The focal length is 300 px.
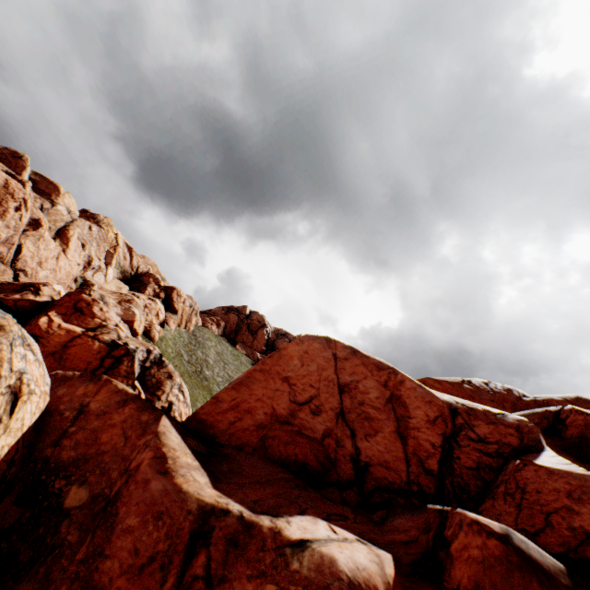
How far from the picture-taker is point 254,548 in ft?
27.1

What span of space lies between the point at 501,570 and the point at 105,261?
4287 cm

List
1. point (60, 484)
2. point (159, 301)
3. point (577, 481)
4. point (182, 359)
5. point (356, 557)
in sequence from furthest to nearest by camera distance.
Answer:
point (159, 301), point (182, 359), point (577, 481), point (60, 484), point (356, 557)

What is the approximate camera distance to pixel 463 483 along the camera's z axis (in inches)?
600

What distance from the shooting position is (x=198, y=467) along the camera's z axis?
11.0 metres

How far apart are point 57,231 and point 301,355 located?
2353cm

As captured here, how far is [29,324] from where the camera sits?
53.9ft

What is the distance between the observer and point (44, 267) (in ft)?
75.8

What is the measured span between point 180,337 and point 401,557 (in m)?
42.7

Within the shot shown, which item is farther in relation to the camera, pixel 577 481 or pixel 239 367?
pixel 239 367

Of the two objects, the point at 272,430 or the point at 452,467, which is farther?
the point at 272,430

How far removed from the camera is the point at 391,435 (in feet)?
58.8

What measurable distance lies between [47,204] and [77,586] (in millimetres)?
26143

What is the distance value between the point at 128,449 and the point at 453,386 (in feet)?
88.0

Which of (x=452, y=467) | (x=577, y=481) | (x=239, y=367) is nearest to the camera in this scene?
(x=577, y=481)

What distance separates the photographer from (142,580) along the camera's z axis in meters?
7.80

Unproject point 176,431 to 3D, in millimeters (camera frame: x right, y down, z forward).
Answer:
(-4960, 5732, 12352)

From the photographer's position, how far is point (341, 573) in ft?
24.5

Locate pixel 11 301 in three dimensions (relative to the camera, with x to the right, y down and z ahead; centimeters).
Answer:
(-1664, 41, 1731)

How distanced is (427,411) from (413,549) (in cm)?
912

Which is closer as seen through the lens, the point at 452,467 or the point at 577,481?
the point at 577,481

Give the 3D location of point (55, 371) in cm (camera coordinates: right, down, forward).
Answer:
(-1182, 380, 1458)

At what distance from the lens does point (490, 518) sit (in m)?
12.3
